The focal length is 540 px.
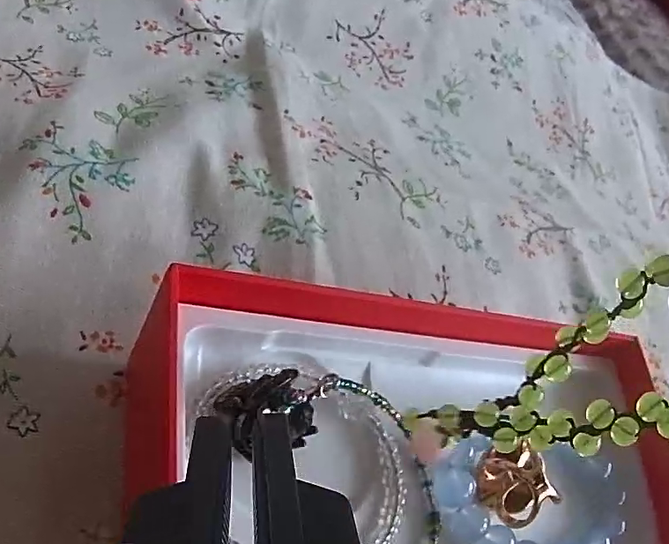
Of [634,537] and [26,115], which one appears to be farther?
[26,115]

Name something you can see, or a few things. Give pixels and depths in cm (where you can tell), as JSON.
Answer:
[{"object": "gold charm", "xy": [513, 479], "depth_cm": 18.0}, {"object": "red box", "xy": [412, 305], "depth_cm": 18.7}, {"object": "dark pendant necklace", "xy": [267, 396]}, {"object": "clear bead bracelet", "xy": [392, 476]}, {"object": "green bead strand", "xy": [556, 410]}]

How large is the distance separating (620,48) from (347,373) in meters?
0.570

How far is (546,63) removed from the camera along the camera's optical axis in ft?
1.446

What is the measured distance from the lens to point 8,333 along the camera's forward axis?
18.1 cm

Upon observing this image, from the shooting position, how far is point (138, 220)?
0.738 feet

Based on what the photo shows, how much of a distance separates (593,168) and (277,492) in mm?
408

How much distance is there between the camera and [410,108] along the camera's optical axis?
37.8 cm

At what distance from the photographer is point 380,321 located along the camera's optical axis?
18.9 cm

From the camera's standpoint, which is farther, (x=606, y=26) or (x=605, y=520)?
(x=606, y=26)

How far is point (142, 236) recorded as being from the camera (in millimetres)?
224

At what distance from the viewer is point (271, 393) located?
15.7 centimetres

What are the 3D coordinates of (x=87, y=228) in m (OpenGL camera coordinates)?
(-0.086, 0.015, -0.214)

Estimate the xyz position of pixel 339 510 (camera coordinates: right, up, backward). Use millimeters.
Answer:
(1, -36, -94)

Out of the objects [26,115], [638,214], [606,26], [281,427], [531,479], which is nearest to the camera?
[281,427]

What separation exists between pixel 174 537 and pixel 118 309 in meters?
0.135

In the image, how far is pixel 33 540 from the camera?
154mm

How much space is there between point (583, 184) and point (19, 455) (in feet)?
1.268
